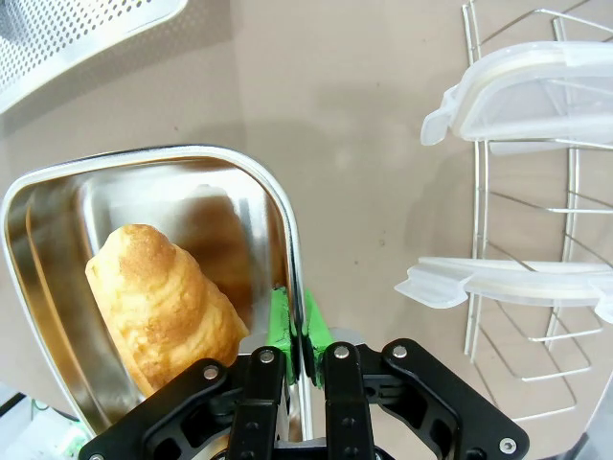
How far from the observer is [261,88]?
0.26 m

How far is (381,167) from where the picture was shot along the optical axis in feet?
0.84

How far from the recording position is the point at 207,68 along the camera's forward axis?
0.27 m

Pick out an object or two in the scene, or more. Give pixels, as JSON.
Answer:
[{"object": "bun", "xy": [169, 307]}]

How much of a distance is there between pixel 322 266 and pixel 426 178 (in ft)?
0.35

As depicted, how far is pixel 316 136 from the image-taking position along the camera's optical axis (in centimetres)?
26.0

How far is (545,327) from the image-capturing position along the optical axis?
25.1 cm

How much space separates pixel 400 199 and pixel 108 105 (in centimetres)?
29.2

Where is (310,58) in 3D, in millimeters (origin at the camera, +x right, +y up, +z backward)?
(0, 138, -249)

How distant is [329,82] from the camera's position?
250mm

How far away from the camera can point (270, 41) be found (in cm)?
25.2

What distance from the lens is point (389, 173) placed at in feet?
0.84

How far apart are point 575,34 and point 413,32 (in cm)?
15.1

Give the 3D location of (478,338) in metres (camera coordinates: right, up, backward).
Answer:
(0.143, -0.089, -0.265)

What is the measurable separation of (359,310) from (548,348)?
7.19 inches
